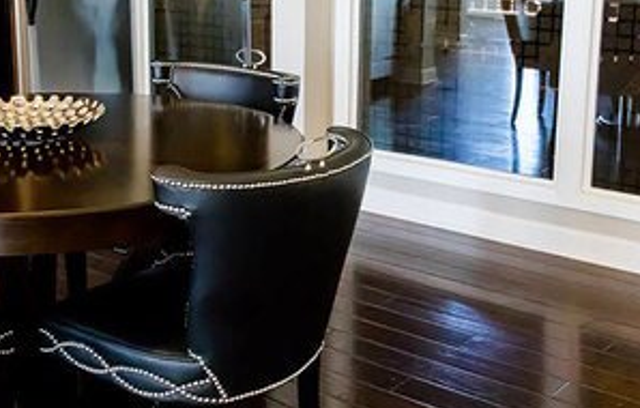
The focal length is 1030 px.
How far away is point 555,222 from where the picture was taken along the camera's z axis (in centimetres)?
415

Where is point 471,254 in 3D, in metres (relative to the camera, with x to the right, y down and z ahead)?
(0.58, 0.19, 4.11)

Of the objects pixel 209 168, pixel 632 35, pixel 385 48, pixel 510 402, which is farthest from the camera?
pixel 385 48

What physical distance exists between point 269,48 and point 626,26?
1.88m

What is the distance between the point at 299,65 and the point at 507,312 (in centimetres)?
148

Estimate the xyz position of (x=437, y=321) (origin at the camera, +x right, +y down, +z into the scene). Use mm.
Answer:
(374, 375, 3448)

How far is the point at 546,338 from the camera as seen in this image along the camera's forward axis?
3348 mm

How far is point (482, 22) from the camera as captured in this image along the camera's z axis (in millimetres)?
4261

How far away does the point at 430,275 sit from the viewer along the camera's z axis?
3856 mm

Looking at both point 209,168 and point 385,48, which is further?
point 385,48

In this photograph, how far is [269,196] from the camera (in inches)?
74.2

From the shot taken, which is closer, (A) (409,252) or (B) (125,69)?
(A) (409,252)

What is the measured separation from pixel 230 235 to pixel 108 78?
10.9ft

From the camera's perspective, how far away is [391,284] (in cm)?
375

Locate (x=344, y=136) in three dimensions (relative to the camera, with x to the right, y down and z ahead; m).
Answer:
(0.05, -0.15, 2.28)

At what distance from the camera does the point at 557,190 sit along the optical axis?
4.07 metres

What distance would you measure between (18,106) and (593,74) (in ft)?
7.40

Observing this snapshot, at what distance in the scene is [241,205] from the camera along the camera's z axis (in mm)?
1863

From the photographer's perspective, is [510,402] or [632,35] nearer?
[510,402]

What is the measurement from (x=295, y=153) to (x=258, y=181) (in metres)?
0.49

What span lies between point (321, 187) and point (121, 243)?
404mm

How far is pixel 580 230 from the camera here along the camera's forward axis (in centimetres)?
409

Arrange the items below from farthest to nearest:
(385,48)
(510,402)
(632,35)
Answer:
(385,48) > (632,35) > (510,402)
